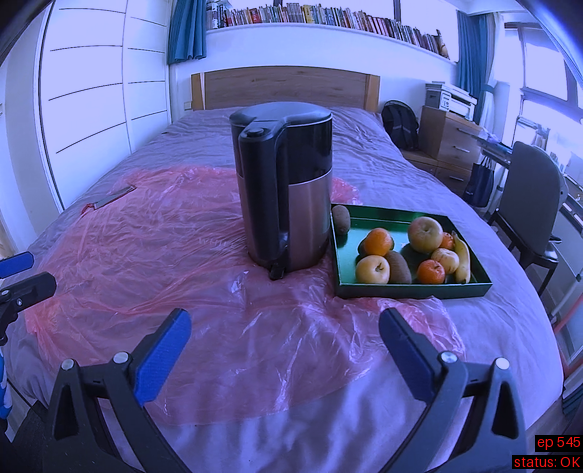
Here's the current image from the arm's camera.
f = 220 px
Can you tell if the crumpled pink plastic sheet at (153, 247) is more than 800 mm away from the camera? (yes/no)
No
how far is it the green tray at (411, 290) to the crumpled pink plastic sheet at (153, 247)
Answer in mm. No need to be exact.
436 mm
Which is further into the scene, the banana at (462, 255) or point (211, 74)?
Point (211, 74)
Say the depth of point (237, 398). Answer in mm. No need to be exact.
184 mm
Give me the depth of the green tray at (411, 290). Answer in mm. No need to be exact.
274 mm
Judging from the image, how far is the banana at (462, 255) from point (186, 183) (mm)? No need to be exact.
659 mm
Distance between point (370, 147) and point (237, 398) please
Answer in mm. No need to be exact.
1170 mm
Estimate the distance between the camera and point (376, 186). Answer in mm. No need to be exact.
574 mm
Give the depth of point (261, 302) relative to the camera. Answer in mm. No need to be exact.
284 mm
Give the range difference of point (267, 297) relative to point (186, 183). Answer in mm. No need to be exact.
-260 mm
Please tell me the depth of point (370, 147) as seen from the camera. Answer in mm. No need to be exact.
1020 mm
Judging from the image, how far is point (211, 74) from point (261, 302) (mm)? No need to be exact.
1935 mm
